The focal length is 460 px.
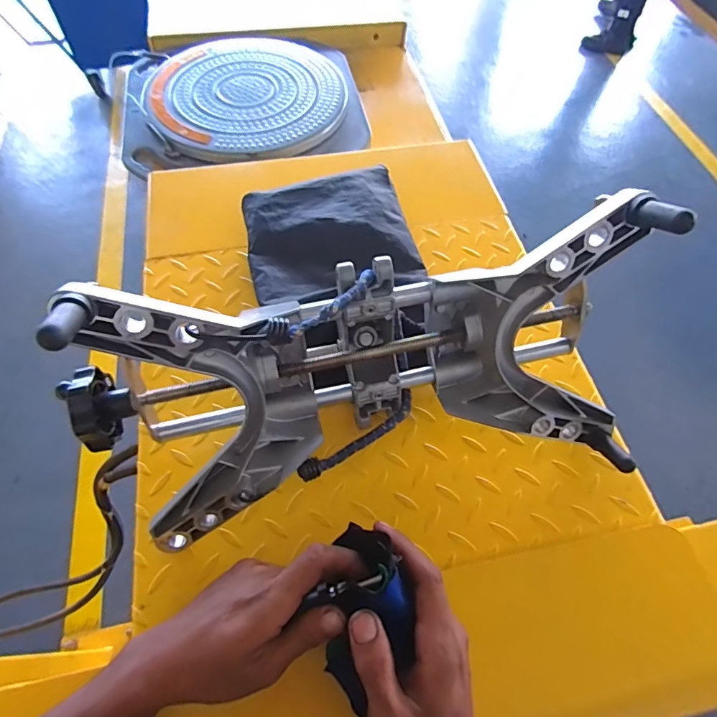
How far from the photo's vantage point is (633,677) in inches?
15.54

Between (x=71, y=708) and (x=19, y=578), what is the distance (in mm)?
1545

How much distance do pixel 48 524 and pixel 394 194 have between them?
165.7 centimetres

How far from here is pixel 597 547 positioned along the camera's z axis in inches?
17.19

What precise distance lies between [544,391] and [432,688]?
0.873 feet

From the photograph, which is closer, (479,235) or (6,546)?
(479,235)

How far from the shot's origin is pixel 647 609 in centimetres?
41.2

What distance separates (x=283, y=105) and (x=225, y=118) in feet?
0.329

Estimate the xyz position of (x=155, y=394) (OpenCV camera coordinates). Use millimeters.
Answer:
(-178, 32, 407)

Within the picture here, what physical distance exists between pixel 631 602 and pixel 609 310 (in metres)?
2.357

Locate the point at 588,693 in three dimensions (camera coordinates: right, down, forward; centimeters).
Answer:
(19.5, 28.4, 39.4)

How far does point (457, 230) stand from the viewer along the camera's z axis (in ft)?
2.120

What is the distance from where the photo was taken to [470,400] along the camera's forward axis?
18.18 inches

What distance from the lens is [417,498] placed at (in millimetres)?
454

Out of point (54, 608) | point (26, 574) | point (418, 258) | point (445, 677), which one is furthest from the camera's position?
point (26, 574)

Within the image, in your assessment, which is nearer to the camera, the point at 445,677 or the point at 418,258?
the point at 445,677

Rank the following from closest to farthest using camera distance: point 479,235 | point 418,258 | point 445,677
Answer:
point 445,677
point 418,258
point 479,235

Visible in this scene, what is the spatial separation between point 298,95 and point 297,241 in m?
0.391

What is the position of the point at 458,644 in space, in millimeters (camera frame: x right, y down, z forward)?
(66, 190, 309)

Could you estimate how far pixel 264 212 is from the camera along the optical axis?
0.583 metres

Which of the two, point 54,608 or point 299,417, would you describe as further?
point 54,608

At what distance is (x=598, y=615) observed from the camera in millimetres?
414

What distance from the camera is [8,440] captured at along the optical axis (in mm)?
1612
